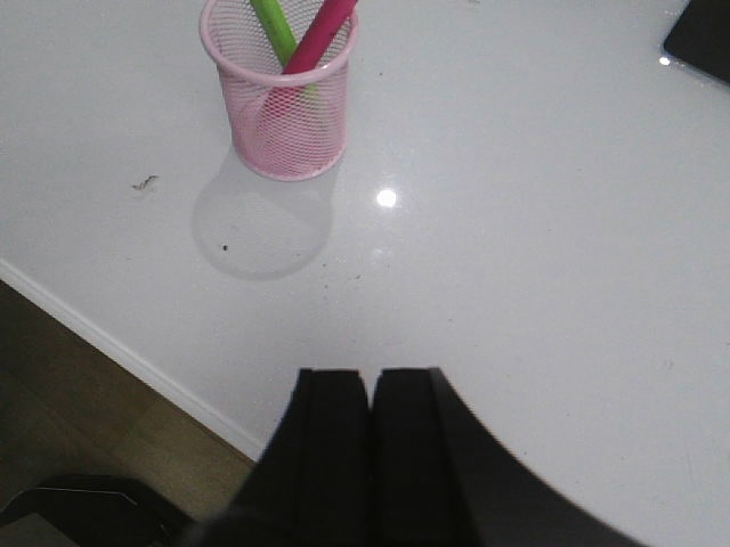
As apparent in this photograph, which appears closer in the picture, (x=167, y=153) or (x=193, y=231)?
(x=193, y=231)

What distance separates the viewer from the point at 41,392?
1026mm

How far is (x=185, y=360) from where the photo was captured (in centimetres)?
33.3

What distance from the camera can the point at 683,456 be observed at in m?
0.33

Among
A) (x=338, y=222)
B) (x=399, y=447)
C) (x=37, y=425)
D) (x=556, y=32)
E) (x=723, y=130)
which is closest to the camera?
(x=399, y=447)

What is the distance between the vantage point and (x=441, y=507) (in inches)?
3.15

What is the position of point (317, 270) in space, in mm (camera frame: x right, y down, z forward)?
(-28, 7, 364)

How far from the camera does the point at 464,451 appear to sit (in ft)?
0.28

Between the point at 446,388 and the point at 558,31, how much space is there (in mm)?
450

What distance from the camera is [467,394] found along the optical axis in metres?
0.33

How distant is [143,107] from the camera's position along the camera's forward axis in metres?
0.41

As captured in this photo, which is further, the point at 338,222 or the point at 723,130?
the point at 723,130

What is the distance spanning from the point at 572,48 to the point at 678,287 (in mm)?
216

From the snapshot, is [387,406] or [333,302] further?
[333,302]

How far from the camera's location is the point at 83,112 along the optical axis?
40.7cm

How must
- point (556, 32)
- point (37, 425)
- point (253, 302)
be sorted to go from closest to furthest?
point (253, 302) → point (556, 32) → point (37, 425)

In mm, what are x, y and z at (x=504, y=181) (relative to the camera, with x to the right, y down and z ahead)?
(103, -56, 403)

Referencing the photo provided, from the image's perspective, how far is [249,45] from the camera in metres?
0.36

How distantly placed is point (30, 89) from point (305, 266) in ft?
0.81

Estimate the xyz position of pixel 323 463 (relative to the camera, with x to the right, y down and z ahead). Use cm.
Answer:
(-0.6, 3.1, 8.6)

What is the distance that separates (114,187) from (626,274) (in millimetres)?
348

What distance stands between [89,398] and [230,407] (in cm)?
83.4

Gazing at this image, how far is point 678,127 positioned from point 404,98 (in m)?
0.21
